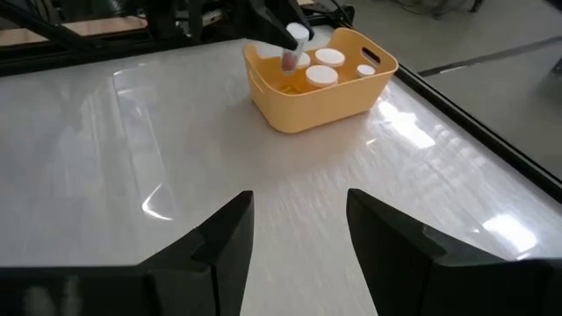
the surface at (542, 108) distance to camera	1.93 m
the surface at (249, 299) distance to camera	0.26 m
the surface at (454, 74) distance to camera	2.18 m
